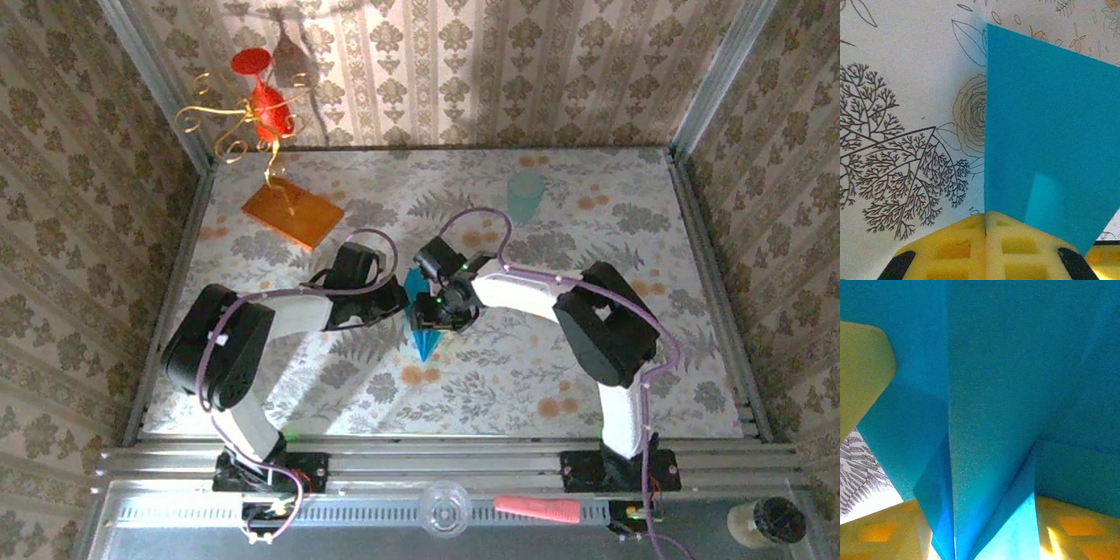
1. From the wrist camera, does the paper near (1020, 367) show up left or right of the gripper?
Right, that's it.
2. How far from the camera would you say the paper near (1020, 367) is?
Around 66 millimeters.
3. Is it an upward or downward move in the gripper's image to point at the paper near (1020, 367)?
Up, toward the paper near (1020, 367).
